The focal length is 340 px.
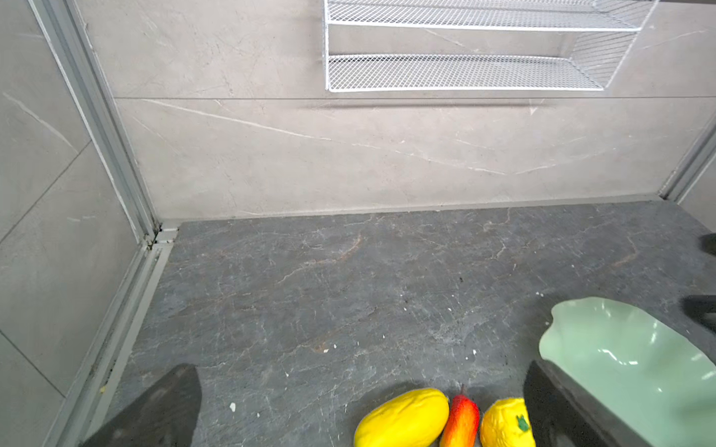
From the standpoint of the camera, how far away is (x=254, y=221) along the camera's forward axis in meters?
0.657

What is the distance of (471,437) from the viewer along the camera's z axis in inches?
15.97

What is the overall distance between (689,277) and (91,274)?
0.994 m

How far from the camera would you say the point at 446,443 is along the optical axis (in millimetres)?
402

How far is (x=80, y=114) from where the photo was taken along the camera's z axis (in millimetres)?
480

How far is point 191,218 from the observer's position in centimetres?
66.4

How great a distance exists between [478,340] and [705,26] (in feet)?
2.073

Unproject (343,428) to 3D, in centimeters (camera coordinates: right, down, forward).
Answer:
(-1.7, 22.7, 42.8)

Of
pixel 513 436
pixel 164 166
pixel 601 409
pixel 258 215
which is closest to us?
pixel 601 409

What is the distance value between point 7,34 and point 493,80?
1.983ft

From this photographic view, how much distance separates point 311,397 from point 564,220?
591 mm

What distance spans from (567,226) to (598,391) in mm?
329

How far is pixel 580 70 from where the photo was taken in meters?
0.515

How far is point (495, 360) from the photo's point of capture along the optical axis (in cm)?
48.9

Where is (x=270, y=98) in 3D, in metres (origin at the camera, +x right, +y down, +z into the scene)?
(-0.140, -0.190, 0.534)

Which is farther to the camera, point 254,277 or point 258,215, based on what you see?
point 258,215

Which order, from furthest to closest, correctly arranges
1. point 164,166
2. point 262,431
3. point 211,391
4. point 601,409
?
point 164,166 → point 211,391 → point 262,431 → point 601,409

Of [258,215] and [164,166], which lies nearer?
[164,166]

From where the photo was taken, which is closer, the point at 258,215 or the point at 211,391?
the point at 211,391

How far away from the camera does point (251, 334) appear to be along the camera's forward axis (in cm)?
50.3

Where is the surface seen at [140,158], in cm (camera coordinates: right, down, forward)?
(-36.9, -10.5, 57.5)

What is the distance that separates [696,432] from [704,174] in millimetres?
585

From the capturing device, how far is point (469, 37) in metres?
0.503
